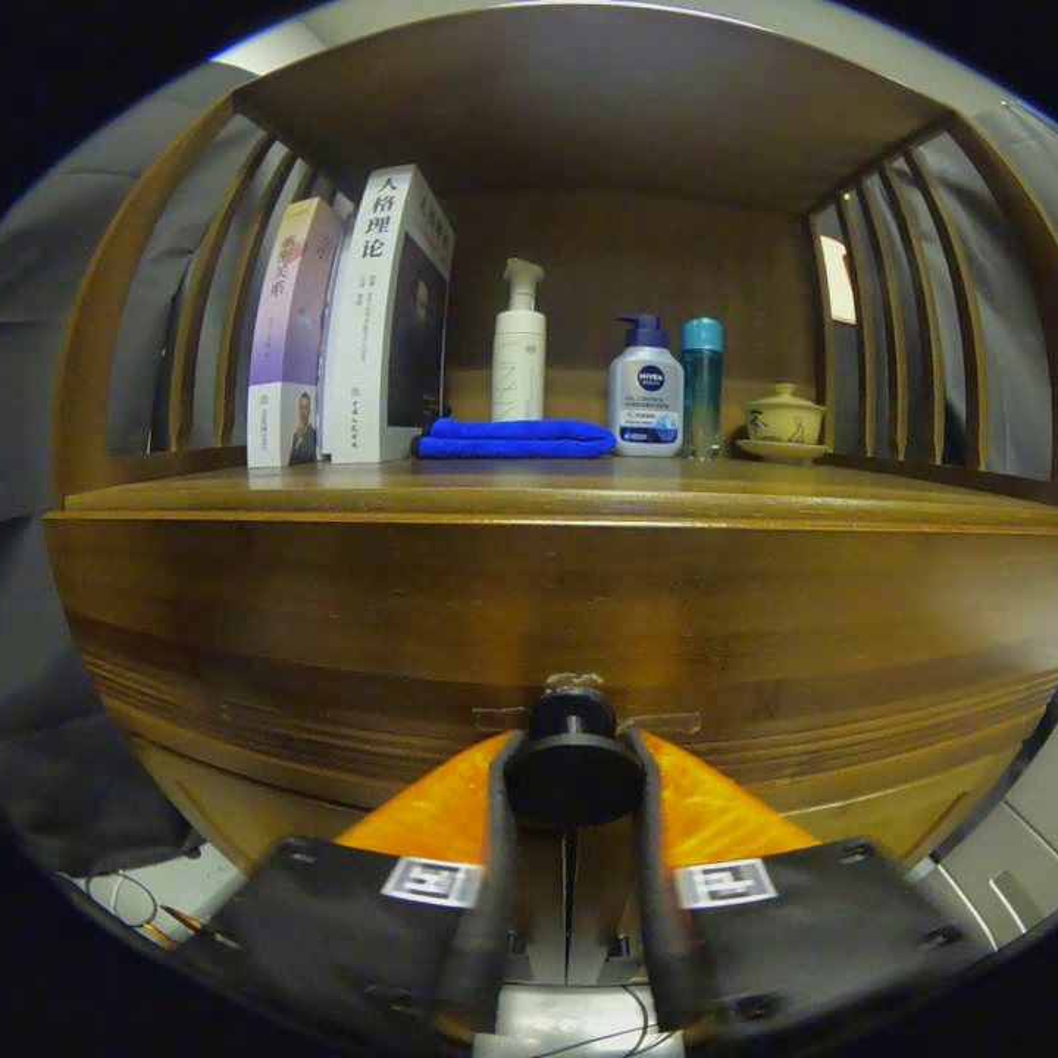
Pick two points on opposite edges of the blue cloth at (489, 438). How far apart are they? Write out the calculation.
Physical size ≈ 12.8 cm
Edge pixels: (420, 438), (613, 438)
Size in the image = 613 - 420 = 193 px
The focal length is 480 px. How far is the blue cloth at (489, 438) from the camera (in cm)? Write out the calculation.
Distance = focal length · physical size / size in the image = 480 · 12.8 / 193 = 31.8 cm
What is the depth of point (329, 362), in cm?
27.7
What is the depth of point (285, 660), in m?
0.137
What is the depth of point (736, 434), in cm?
45.7
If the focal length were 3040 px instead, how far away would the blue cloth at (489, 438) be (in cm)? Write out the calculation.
Distance = focal length · physical size / size in the image = 3040 · 12.8 / 193 = 201.6 cm
